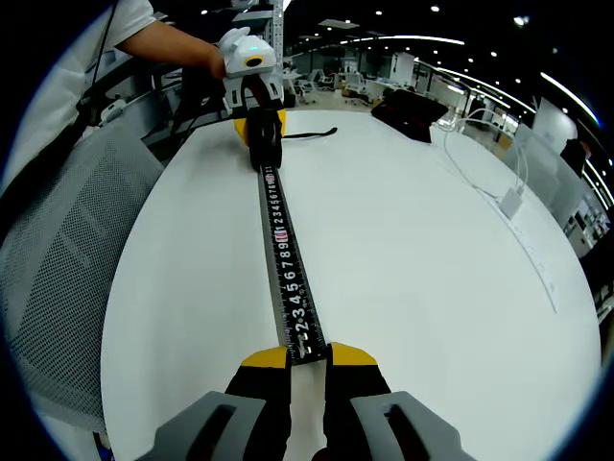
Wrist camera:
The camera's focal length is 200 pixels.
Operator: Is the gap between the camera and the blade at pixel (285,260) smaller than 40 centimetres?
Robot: yes
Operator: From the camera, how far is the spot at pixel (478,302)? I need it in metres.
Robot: It's 0.148 metres away.
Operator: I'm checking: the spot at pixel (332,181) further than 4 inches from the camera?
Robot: yes
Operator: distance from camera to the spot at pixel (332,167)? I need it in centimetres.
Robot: About 28.0 centimetres from the camera.
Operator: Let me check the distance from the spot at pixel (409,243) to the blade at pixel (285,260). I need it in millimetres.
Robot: approx 127 millimetres
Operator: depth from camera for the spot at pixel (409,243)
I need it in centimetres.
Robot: Depth: 19.2 centimetres.
